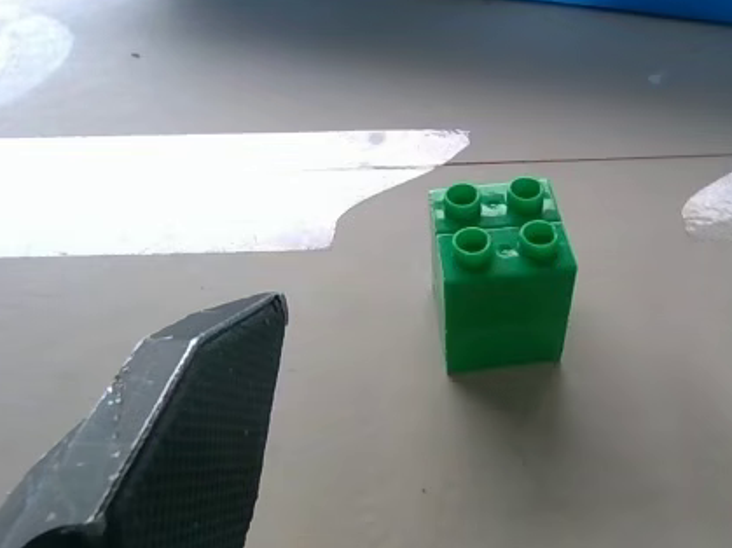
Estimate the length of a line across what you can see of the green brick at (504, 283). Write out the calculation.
Physical span: about 4.5 cm
Endpoints: (496, 184), (512, 363)
Span in pixels = sqrt((512 - 496)^2 + (363 - 184)^2) = 180 px
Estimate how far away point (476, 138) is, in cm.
23.8
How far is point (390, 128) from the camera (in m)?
0.24
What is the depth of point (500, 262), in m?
0.15
